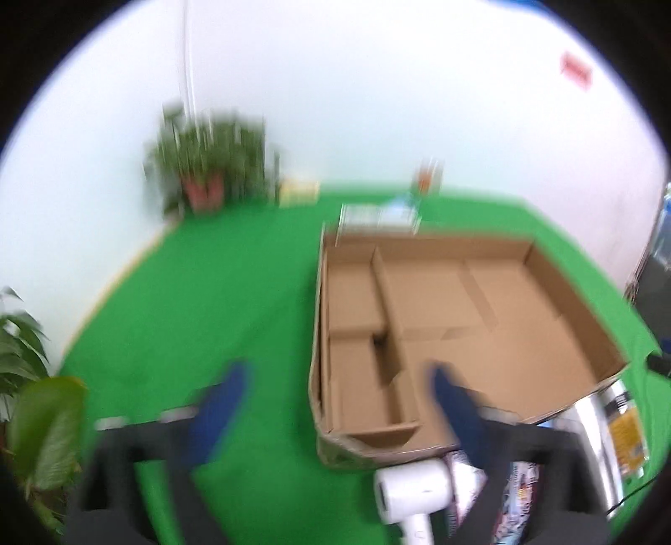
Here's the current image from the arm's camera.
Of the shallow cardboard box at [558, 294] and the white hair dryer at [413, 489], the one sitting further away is the shallow cardboard box.
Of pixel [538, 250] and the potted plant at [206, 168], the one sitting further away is the potted plant at [206, 168].
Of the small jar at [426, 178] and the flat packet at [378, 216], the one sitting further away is the small jar.
